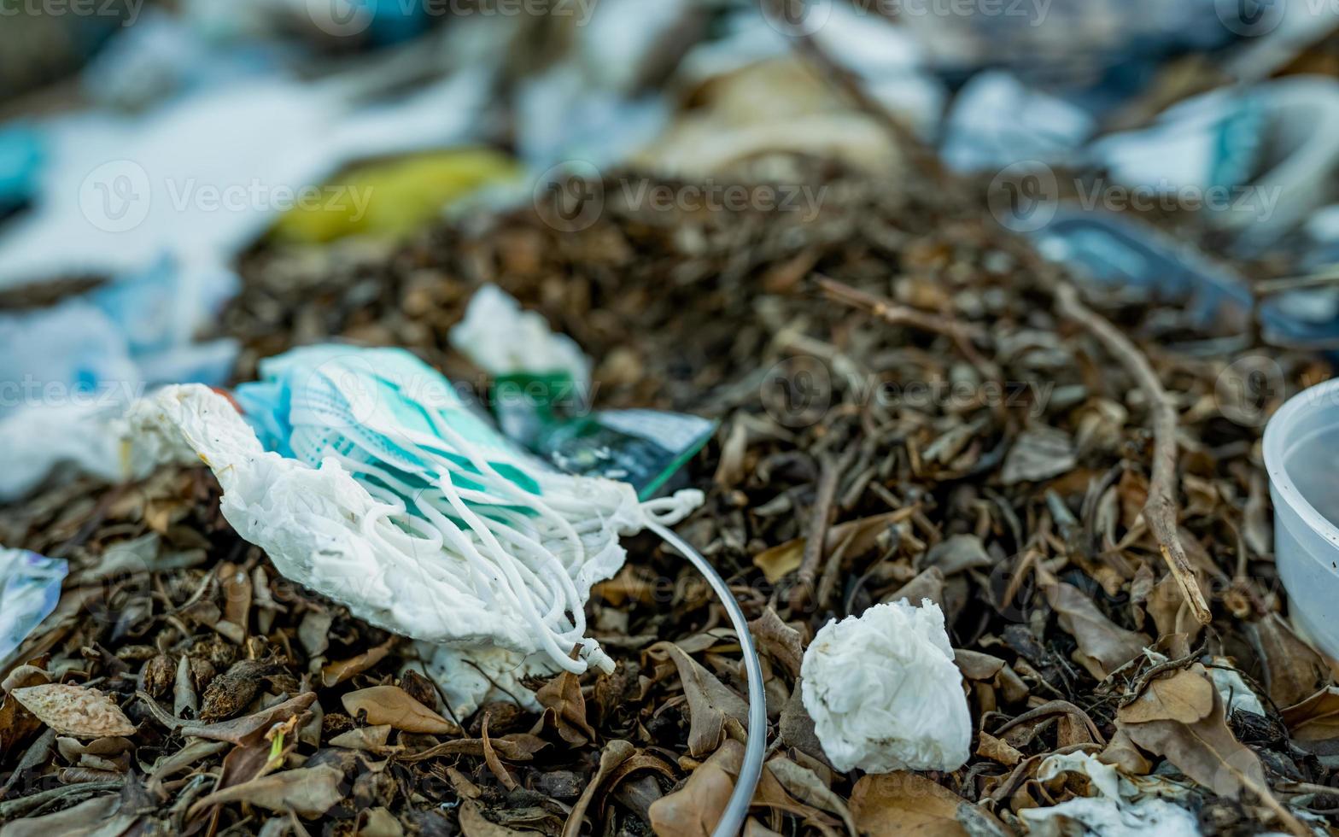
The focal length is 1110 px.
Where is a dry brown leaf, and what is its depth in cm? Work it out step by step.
Pixel: (235, 725)
Edge pixels: (160, 722), (315, 700)
Size in pixels = sqrt((315 - 160)^2 + (722 - 700)^2) = 157 px
Actual size: about 4.7 cm
Distance = focal length * actual size / size in pixels = 1110 * 4.7 / 157 = 33.2 cm
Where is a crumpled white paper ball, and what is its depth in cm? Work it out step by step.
Pixel: (888, 691)
Edge pixels: (841, 620), (938, 769)
Size in pixels = sqrt((938 - 841)^2 + (769 - 620)^2) = 178 px
Actual size: about 4.9 cm
Distance = focal length * actual size / size in pixels = 1110 * 4.9 / 178 = 30.6 cm
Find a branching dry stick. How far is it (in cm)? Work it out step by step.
Pixel: (1162, 446)
Edge pixels: (1066, 283), (1208, 623)
Size in pixels = sqrt((1208 - 1066)^2 + (623 - 283)^2) = 368 px
Actual size: about 13.2 cm
Distance = focal length * actual size / size in pixels = 1110 * 13.2 / 368 = 39.8 cm
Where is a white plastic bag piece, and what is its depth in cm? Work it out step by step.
Pixel: (415, 541)
Edge pixels: (138, 441), (588, 594)
Size in pixels = sqrt((588 - 138)^2 + (594 - 441)^2) = 475 px
Actual size: about 14.5 cm
Distance = focal length * actual size / size in pixels = 1110 * 14.5 / 475 = 33.9 cm
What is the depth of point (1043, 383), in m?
0.469
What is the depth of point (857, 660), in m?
0.306
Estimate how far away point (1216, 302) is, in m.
0.548
